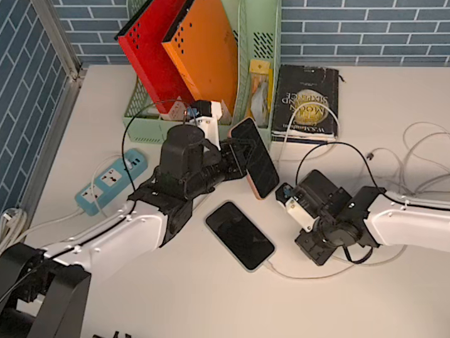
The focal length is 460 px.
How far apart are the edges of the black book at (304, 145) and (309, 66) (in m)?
0.23
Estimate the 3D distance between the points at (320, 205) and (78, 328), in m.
0.38
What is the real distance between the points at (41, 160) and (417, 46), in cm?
98.9
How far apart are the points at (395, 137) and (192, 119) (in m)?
0.53
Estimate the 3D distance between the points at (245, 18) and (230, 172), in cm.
43.2
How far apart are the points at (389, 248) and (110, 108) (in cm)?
73.2
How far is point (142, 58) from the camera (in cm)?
89.1
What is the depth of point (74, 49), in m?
1.23
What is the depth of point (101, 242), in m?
0.52
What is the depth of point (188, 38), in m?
0.88
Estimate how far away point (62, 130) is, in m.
1.11
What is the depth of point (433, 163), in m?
1.04
